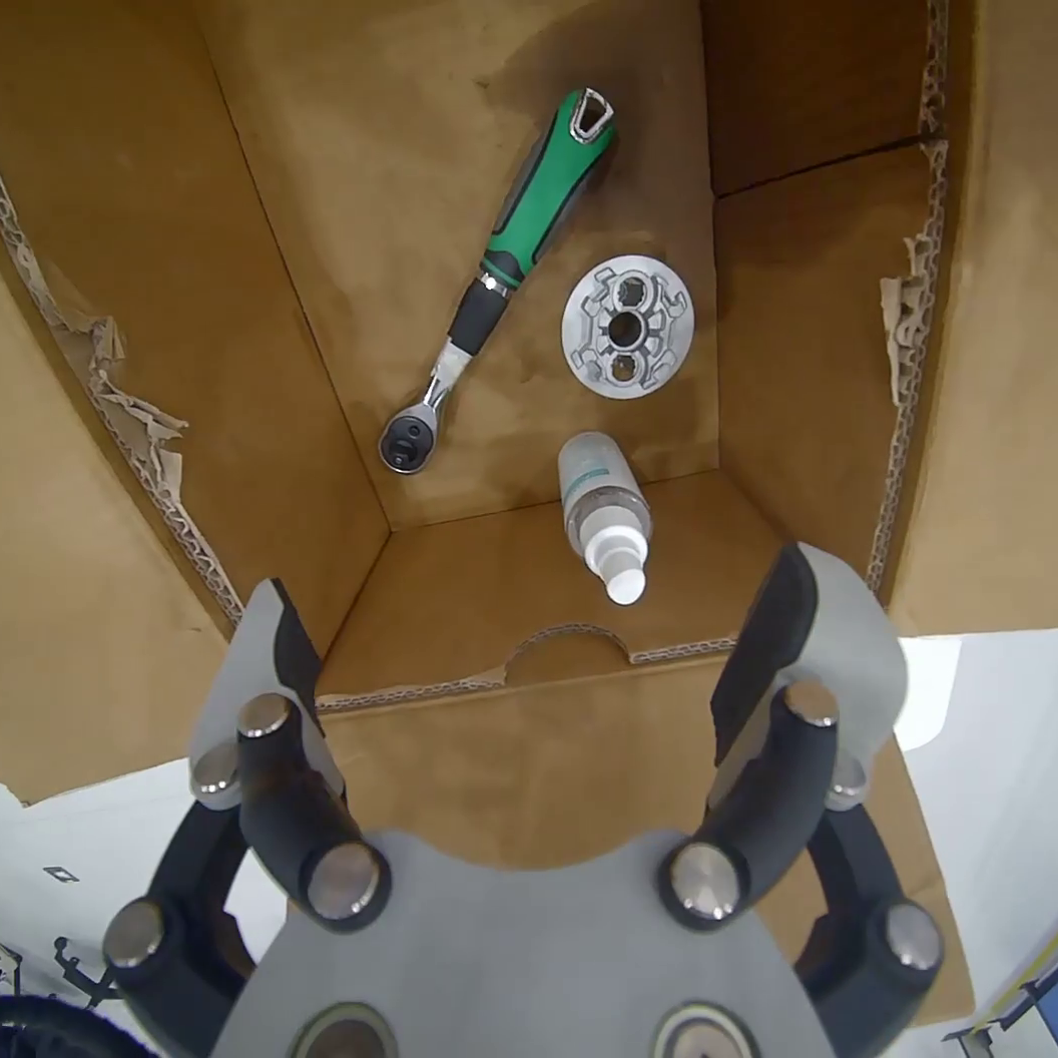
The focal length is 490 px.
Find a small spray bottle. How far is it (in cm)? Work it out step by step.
Location: (602, 510)
Edge pixels: (567, 536), (645, 500)
Size in pixels = √((645 - 567)² + (536 - 500)²) = 86 px
Physical size ≈ 3.8 cm
Depth = focal length × physical size / size in pixels = 490 × 3.8 / 86 = 21.7 cm
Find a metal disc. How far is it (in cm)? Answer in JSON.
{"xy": [629, 331], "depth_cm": 22.1}
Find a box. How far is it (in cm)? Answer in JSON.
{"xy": [72, 299], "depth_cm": 12.4}
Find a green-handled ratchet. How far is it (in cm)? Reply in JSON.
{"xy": [502, 283], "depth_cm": 23.5}
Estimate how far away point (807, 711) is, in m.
0.07
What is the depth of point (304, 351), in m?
0.25
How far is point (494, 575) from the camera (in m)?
0.25
